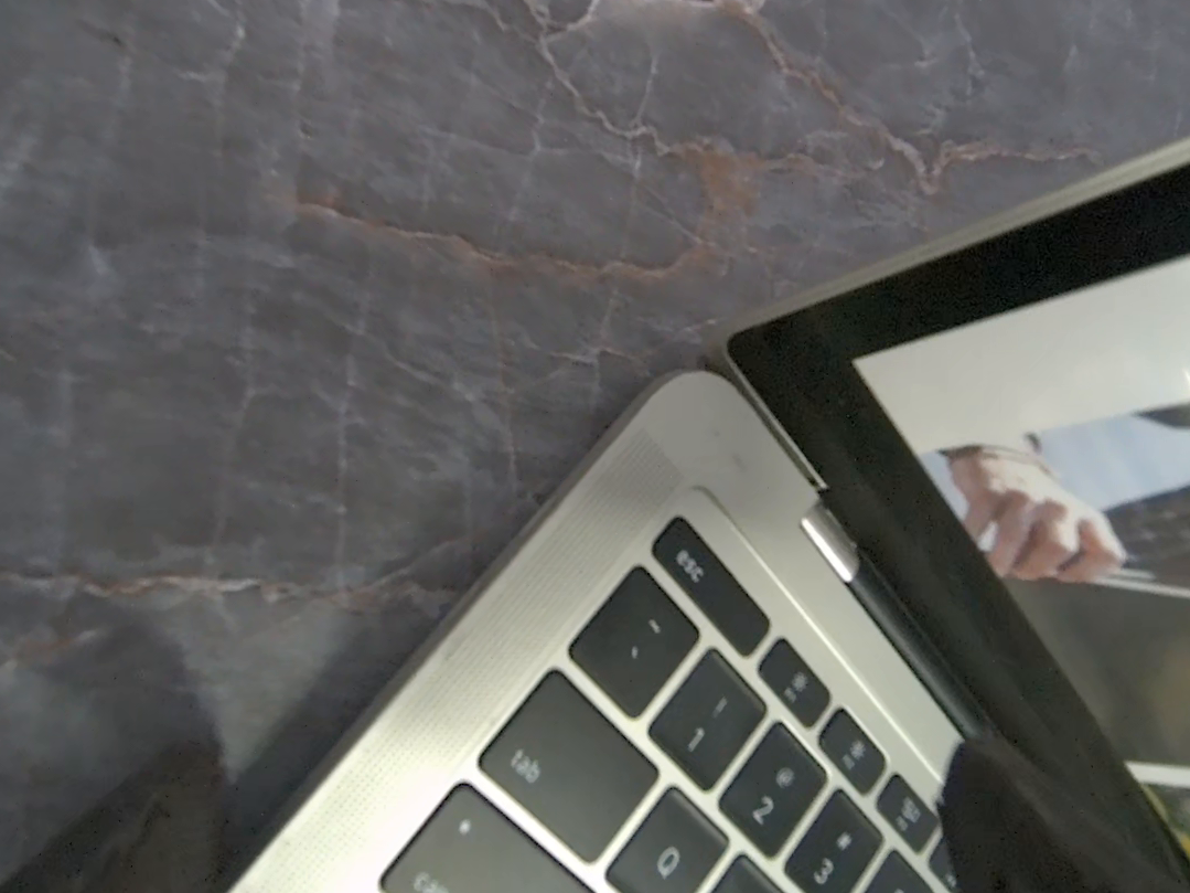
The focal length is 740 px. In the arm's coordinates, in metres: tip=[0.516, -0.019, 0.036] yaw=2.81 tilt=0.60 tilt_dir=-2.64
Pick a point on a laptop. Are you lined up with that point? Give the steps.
Laptop: pixel (613, 833)
Going straight down, the gripper lands at: (534, 741)
Gap right in the image: about 0.012 m
Gap up in the image: about -0.015 m
Image right, in the arm's axes = (cos(yaw), sin(yaw)) = (cos(2.81), sin(2.81)) = (-0.946, 0.326)
Image up, in the arm's axes = (-sin(yaw), cos(yaw)) = (-0.326, -0.946)
Move = gap right * image right + gap up * image up = 0.012 * (-0.946, 0.326) + (-0.015) * (-0.326, -0.946) = (-0.006, 0.018) m
Target = tip + move = (0.516, -0.019) + (-0.006, 0.018) = (0.510, -0.001) m
Distance to move = sqrt((-0.006)^2 + 0.018^2) = 0.019 m
Lined up (within 0.02 m)? 0.019 < 0.02, so yes
